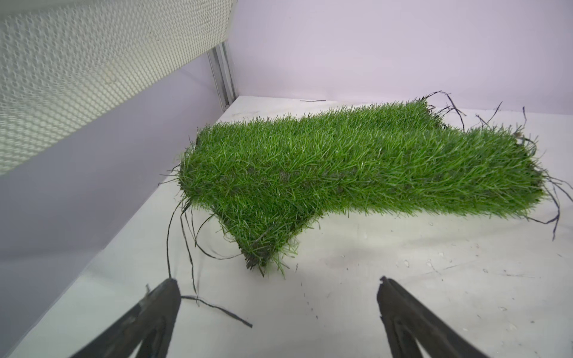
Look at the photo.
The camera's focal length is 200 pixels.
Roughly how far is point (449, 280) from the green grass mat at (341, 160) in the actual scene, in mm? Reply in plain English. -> 126 millimetres
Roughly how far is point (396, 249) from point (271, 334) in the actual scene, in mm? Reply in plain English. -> 127 millimetres
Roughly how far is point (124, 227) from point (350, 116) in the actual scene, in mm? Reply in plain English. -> 312 millimetres
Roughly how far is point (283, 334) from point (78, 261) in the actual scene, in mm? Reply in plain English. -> 243 millimetres
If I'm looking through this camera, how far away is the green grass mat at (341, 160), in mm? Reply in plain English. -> It's roughly 176 millimetres from the lens.
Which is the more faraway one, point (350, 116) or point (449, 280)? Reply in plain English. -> Looks like point (350, 116).
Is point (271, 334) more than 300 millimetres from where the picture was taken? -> nope
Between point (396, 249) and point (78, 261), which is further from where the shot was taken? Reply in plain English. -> It would be point (78, 261).
